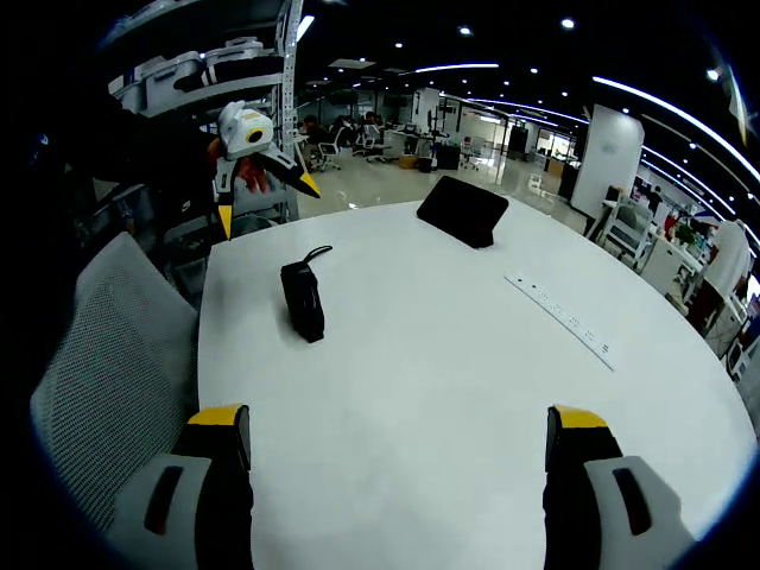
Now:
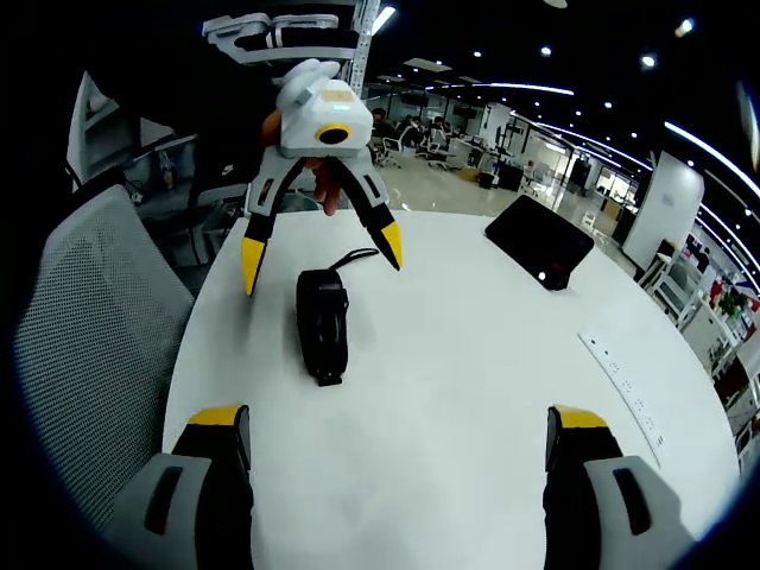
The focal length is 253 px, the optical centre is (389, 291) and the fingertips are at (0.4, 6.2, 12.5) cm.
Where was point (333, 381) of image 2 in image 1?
[318, 337]
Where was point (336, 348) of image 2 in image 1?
[315, 311]
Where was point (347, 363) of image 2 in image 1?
[324, 329]
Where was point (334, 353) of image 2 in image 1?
[314, 315]
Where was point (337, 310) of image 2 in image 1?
[312, 284]
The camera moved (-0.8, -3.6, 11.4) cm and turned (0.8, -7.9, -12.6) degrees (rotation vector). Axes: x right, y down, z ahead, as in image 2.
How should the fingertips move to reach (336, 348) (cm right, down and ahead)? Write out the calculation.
In image 1: (315, 311)
Lens distortion: small
Without the rotation = (315, 311) rotated by (-0.8, 7.9, 12.6) degrees = (348, 301)
Parallax in y = 301 - 348 = -47 px
Pixels from centre = 301 - 291 = 10 px
Depth = (focal length * move down - pixels from centre * move ahead) / parallax = (253 * (-3.6) - 10 * 11.4) / (-47) = (-910.8 - 114) / (-47) = -1024.8 / (-47) = 21.8 cm
Right of the camera: about -4.7 cm
Down from the camera: about 5.1 cm
From the fingertips = (right, down, depth) - fingertips = (-4.7, 5.1, 21.8) - (0.4, 6.2, 12.5) = (-5.1, -1.1, 9.3) cm
Between the fingers? no
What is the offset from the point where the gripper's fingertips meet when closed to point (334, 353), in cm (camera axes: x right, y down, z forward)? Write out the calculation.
In image 1: (314, 315)
Lens distortion: small
Without the rotation = (314, 315) rotated by (-0.8, 7.9, 12.6) degrees = (347, 305)
Parallax in y = 305 - 353 = -48 px
Pixels from centre = 305 - 291 = 14 px
Depth = (focal length * move down - pixels from centre * move ahead) / parallax = (253 * (-3.6) - 14 * 11.4) / (-48) = (-910.8 - 159.6) / (-48) = -1070.4 / (-48) = 22.3 cm
Right of the camera: about -5.1 cm
Down from the camera: about 5.7 cm
From the fingertips = (right, down, depth) - fingertips = (-5.1, 5.7, 22.3) - (0.4, 6.2, 12.5) = (-5.5, -0.5, 9.8) cm
Between the fingers? no
